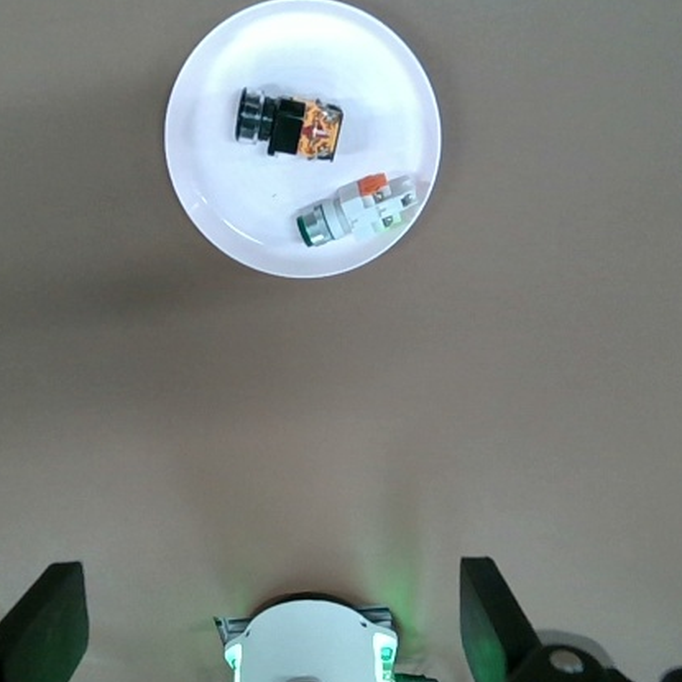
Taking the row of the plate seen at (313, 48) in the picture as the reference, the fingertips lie below it.
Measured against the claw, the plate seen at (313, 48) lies right.
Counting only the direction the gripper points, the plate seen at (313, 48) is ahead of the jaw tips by 10.7 in.
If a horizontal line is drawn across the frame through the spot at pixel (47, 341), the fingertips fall below it.
